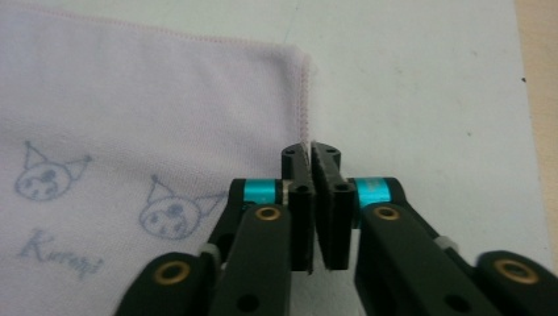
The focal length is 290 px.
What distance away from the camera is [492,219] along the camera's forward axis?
0.365 feet

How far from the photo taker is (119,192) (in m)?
0.099

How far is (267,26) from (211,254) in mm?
140

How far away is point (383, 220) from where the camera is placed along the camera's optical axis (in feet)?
0.220

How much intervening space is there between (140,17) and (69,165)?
0.099 metres

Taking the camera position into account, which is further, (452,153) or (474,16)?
(474,16)

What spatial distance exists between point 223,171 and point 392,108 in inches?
3.42

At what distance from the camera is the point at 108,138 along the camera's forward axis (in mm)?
127

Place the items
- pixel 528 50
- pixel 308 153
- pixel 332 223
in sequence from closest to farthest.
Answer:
pixel 332 223
pixel 308 153
pixel 528 50

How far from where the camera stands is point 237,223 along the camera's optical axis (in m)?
0.075

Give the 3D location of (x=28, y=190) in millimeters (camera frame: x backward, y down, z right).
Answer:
(-109, 13, -96)

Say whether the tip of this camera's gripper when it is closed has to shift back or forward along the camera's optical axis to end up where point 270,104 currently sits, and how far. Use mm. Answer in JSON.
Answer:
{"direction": "forward", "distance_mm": 25}

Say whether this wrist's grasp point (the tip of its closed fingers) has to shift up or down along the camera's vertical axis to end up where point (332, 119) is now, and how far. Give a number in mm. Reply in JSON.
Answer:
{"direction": "up", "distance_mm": 25}

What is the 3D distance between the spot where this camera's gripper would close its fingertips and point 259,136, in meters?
0.022

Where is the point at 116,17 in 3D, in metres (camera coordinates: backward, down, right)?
(-0.169, -0.083, -0.097)

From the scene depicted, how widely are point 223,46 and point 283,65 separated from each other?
0.118ft

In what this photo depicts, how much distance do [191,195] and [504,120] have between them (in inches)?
5.70

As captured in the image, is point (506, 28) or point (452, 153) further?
point (506, 28)

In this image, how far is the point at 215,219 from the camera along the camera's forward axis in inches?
3.74

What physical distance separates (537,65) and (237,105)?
0.161m

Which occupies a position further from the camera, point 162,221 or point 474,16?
point 474,16

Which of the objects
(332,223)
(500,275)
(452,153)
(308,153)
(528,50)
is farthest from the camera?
(528,50)

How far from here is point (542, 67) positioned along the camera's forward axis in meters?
0.152

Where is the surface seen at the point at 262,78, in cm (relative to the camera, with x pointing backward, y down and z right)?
(-14.6, -4.0, -0.8)

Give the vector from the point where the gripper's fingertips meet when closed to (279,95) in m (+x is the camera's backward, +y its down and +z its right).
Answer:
(-0.028, -0.037, -0.008)

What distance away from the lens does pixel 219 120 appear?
0.134m

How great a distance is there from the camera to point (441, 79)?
0.479 ft
